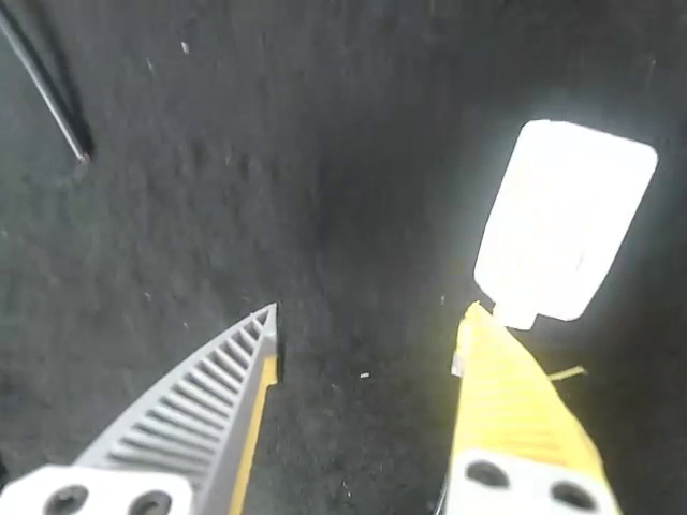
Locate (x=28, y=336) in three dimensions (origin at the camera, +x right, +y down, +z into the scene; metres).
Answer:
(-0.092, 0.026, 0.148)

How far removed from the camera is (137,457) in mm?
76

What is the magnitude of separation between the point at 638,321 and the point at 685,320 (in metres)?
0.015

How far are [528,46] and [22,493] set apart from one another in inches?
5.76

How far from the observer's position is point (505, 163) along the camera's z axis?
0.140 m

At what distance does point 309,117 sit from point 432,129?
3.5cm

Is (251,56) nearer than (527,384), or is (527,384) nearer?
(527,384)

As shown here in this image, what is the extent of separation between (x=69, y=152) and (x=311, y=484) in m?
0.126

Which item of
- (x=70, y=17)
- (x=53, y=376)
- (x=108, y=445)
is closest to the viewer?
(x=108, y=445)

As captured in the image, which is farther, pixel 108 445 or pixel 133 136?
pixel 133 136

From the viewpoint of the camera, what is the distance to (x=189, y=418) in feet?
0.275

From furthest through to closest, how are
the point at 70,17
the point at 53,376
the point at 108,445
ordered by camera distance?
the point at 53,376
the point at 70,17
the point at 108,445

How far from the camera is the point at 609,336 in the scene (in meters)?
0.152

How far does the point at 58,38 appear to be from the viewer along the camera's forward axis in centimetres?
13.0

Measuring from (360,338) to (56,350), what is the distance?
0.304 feet

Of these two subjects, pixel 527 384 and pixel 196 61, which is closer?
pixel 527 384

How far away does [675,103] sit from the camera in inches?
5.39

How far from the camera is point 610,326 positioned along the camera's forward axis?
151 millimetres

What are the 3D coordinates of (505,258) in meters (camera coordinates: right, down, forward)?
(0.046, 0.002, 0.131)

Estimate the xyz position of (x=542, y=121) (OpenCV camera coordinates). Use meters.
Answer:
(0.059, -0.036, 0.138)

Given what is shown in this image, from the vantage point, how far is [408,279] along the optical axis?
14.7 centimetres

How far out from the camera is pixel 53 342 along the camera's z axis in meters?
0.149

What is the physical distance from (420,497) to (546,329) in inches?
2.72
